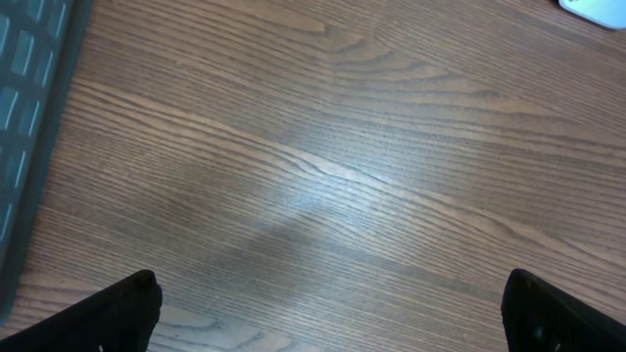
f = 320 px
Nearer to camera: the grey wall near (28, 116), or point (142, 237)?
the grey wall near (28, 116)

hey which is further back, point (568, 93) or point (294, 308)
point (568, 93)

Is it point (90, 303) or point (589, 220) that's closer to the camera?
point (90, 303)

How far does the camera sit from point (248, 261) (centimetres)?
approx. 27.7 centimeters

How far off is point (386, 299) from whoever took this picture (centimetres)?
approx. 29.0 centimeters

